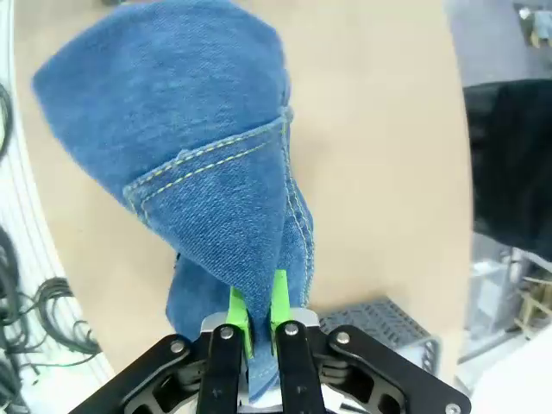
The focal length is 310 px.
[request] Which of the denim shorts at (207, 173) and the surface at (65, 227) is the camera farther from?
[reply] the surface at (65, 227)
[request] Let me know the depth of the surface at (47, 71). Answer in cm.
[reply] around 9.1 centimeters
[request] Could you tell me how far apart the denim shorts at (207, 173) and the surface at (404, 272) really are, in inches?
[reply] around 15.5 inches
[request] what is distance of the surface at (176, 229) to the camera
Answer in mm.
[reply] around 112 millimeters
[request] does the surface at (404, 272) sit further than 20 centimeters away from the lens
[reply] yes
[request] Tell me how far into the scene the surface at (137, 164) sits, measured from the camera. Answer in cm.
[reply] around 10.4 centimeters
